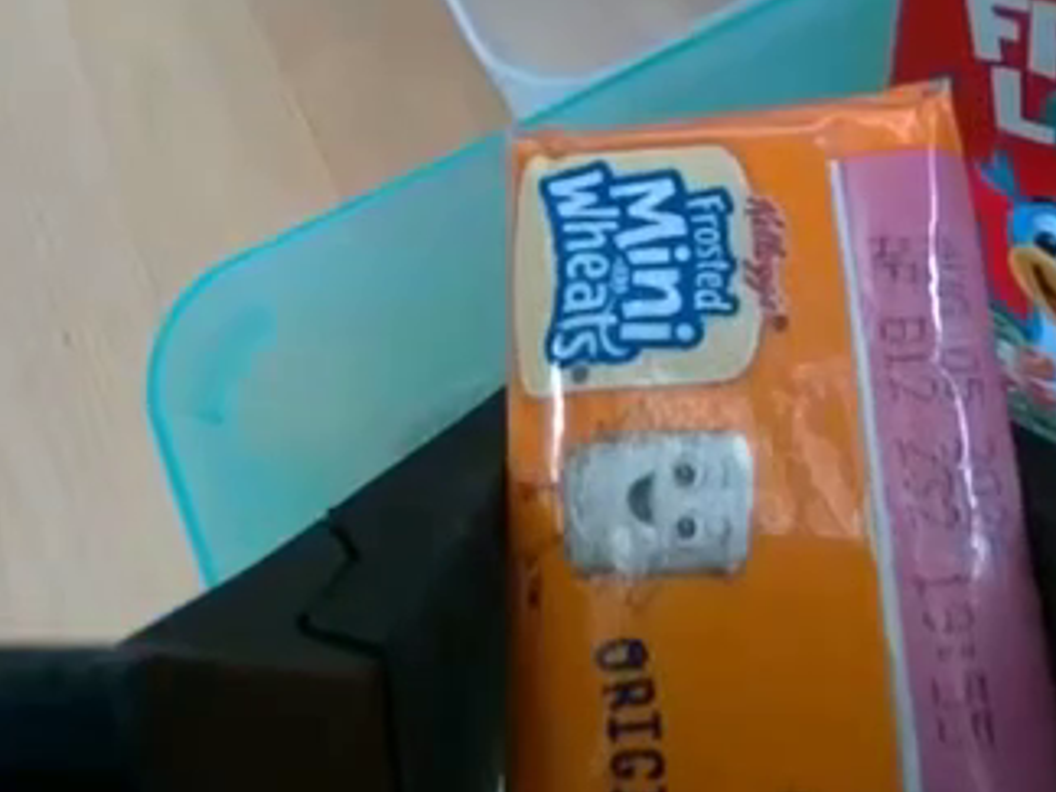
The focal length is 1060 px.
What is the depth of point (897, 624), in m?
0.075
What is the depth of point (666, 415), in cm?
8.1
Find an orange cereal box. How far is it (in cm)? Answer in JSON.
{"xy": [783, 689], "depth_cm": 7.4}
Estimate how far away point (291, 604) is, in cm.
6.3
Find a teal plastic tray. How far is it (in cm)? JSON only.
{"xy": [327, 353], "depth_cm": 16.8}
